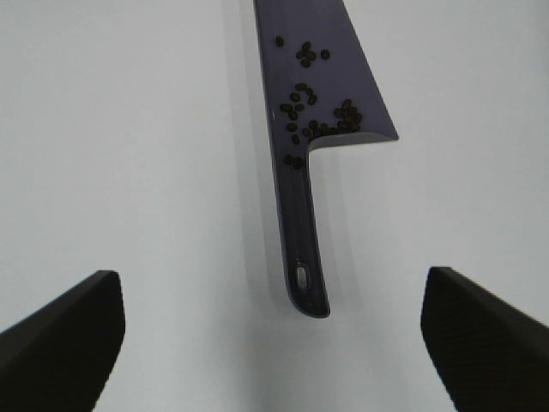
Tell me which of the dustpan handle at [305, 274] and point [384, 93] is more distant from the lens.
point [384, 93]
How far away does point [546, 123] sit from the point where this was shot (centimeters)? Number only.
38.6
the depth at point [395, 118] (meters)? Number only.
0.383
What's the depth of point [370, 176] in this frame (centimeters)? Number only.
36.4
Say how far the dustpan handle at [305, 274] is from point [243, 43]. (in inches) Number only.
8.7
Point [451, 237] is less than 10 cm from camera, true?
No.
